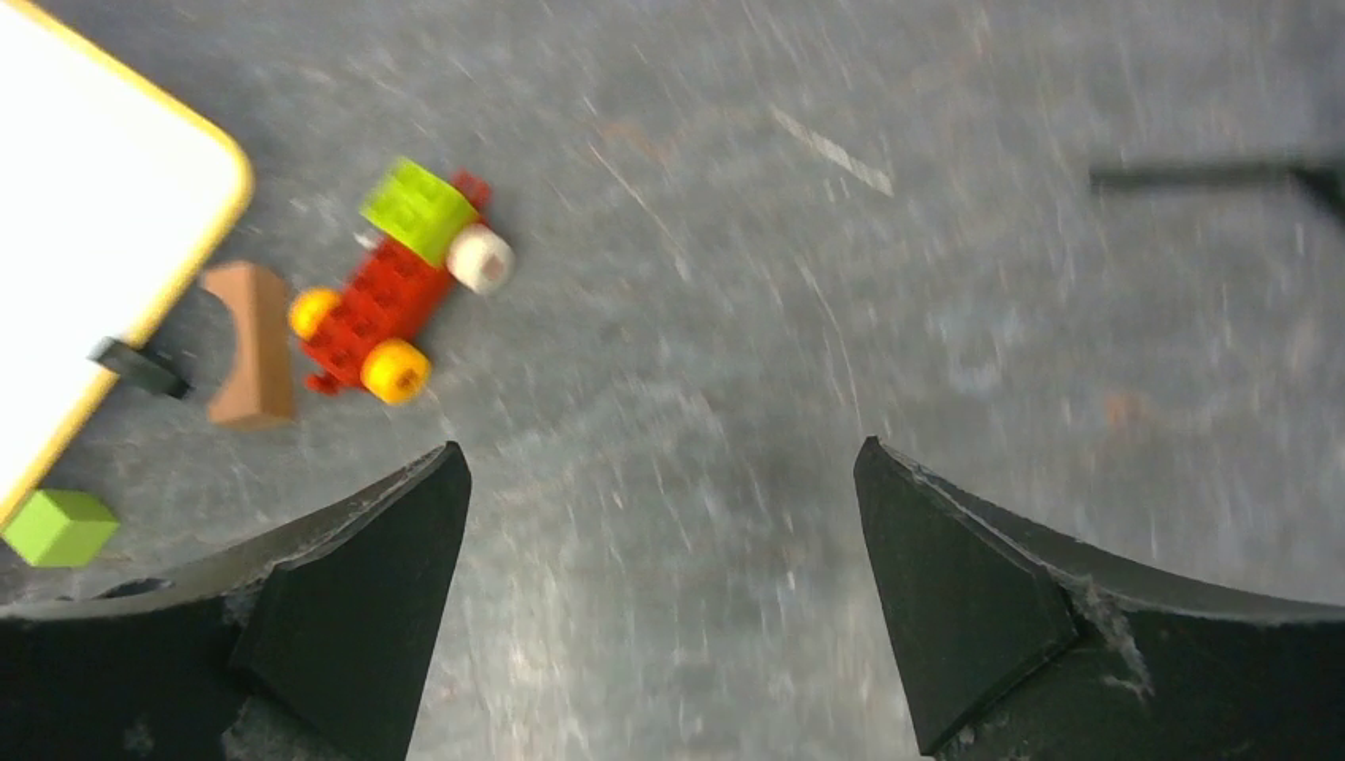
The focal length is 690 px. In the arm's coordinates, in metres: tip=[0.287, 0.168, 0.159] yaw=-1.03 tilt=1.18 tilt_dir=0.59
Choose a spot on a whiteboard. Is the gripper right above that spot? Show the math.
Whiteboard: pixel (124, 173)
Going straight down, the gripper lands at: (710, 520)
Error right in the picture ≈ -0.254 m
Error up in the picture ≈ 0.152 m
Picture right, in the arm's axes = (cos(yaw), sin(yaw)) = (cos(-1.03), sin(-1.03)) = (0.515, -0.857)
Picture up, in the arm's axes = (-sin(yaw), cos(yaw)) = (0.857, 0.515)
Move = error right × picture right + error up × picture up = -0.254 × (0.515, -0.857) + 0.152 × (0.857, 0.515) = (-0.001, 0.296) m
Goal = tip + move = (0.287, 0.168) + (-0.001, 0.296) = (0.286, 0.464) m
Length of the move = √((-0.001)² + 0.296²) = 0.296 m
Lined up (within 0.02 m)? 0.296 ≥ 0.02, so no
